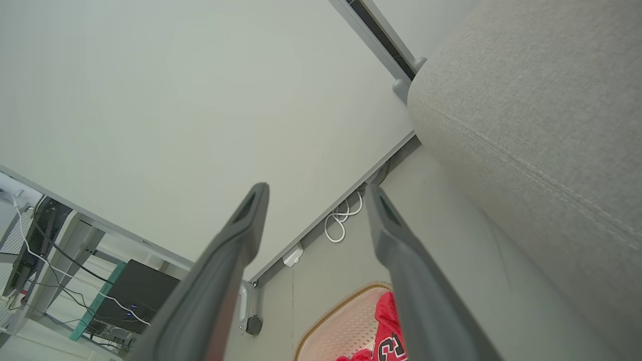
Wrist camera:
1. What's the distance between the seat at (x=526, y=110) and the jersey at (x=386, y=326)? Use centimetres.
About 38.9 centimetres.
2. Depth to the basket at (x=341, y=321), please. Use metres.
About 0.510 metres.
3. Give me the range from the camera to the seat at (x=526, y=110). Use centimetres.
About 20.8 centimetres.
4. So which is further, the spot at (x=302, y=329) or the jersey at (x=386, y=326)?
The spot at (x=302, y=329).
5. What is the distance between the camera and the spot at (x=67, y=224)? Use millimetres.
About 870 millimetres.
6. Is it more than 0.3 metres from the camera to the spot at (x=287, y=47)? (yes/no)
Yes.
